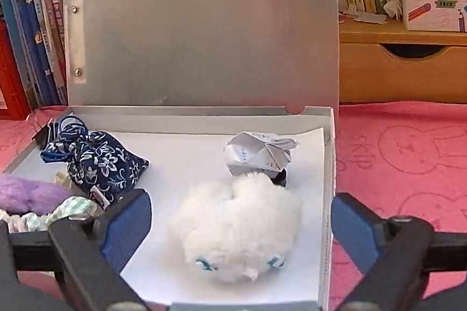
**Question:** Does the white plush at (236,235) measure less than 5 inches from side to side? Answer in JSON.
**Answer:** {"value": true}

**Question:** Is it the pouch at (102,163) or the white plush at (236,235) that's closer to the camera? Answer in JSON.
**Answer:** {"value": "white plush"}

